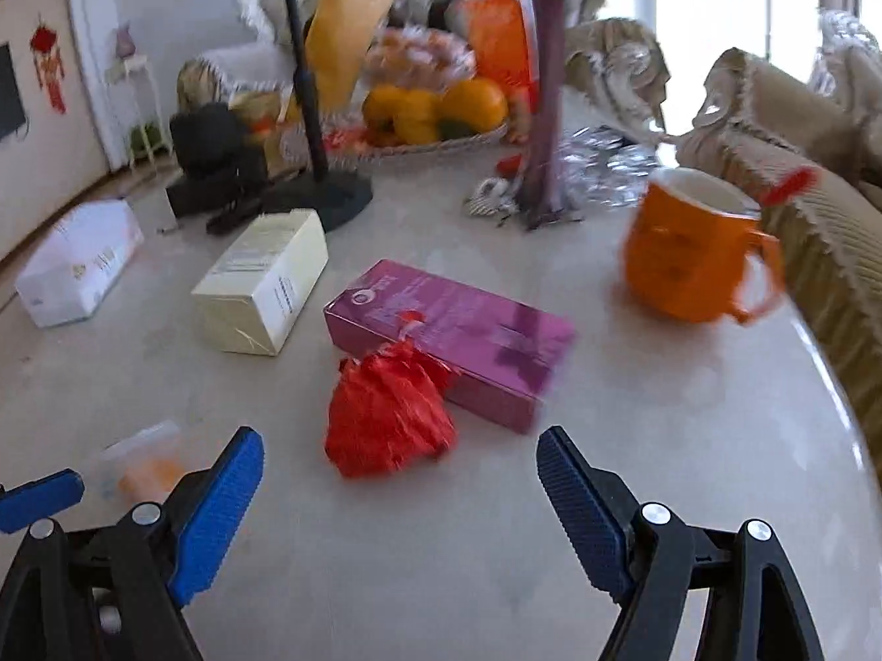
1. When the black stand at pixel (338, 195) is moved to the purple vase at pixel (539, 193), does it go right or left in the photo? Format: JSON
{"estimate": "right"}
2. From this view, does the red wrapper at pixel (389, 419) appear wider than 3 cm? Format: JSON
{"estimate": true}
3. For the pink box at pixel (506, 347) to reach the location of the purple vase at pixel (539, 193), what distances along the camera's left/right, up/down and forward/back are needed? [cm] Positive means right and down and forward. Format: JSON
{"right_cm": 6.9, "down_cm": -12.2, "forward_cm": 13.7}
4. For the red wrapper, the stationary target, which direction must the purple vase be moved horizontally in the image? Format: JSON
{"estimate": "left"}
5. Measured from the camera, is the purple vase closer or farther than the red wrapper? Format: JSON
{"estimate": "farther"}
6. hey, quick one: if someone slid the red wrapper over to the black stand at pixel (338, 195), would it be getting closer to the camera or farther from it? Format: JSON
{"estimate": "farther"}
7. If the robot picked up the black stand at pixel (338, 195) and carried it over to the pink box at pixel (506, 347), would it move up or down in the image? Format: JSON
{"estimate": "down"}
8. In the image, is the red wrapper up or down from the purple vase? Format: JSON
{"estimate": "down"}
